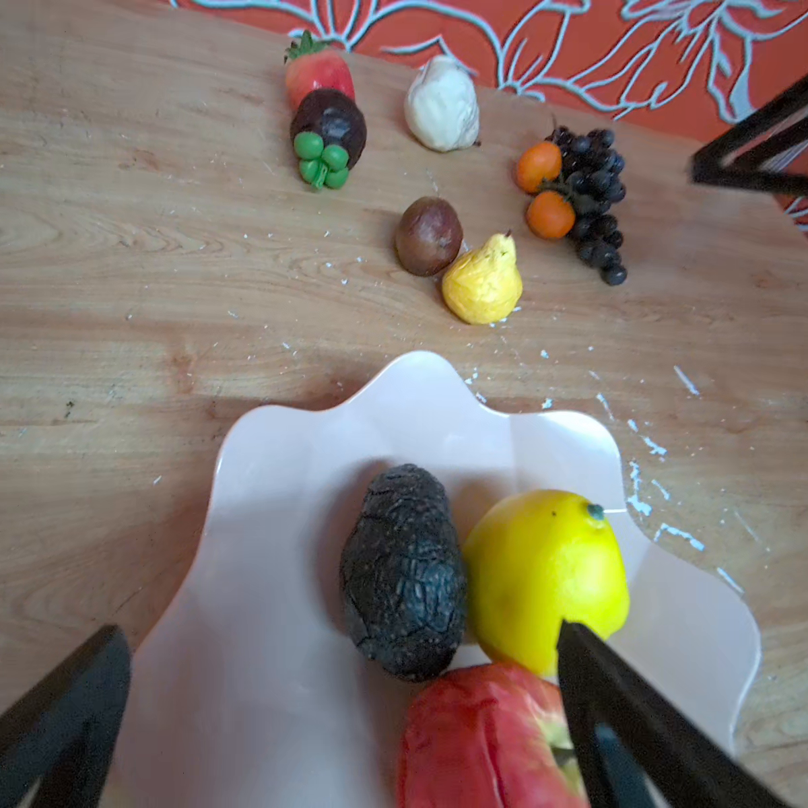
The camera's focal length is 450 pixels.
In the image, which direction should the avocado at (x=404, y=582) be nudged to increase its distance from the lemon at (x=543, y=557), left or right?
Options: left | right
left
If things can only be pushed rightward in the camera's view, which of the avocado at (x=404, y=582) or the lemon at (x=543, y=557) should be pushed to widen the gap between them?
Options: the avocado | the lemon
the lemon
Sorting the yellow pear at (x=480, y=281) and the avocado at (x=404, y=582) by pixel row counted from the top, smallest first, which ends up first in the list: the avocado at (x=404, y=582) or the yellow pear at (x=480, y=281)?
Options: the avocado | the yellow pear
the yellow pear
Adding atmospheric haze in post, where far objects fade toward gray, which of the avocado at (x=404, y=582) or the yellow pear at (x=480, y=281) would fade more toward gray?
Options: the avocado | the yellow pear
the yellow pear
